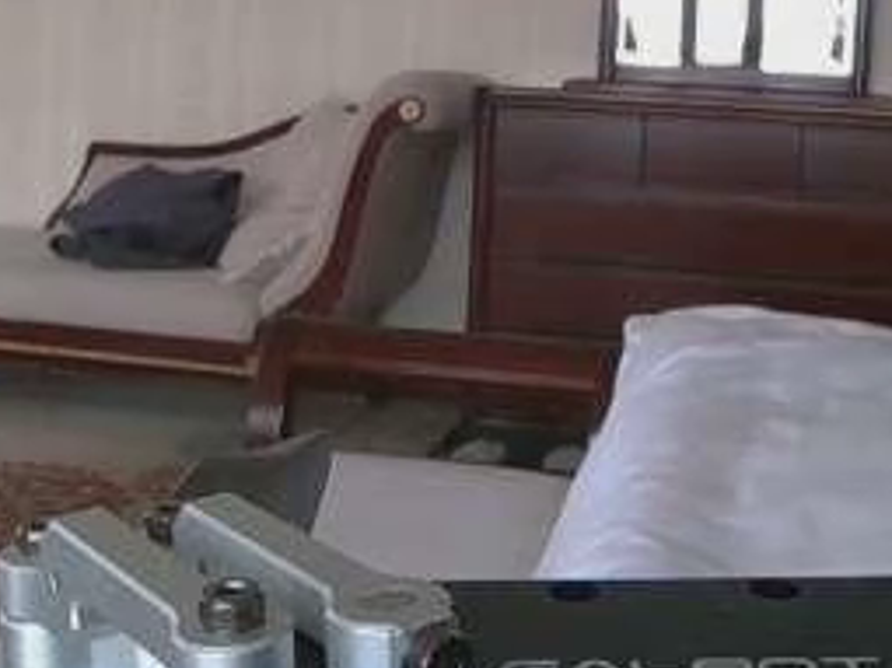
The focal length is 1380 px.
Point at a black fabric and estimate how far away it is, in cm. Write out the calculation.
Location: (152, 222)
Edge pixels: (57, 216), (236, 216)
Size in the image = 236 - 57 = 179 px
Physical size: about 44.8 cm
Distance from the camera = focal length * physical size / size in the image = 1380 * 44.8 / 179 = 345.4 cm
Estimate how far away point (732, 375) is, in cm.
142.9
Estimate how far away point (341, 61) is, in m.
3.811
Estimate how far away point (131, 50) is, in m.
3.895
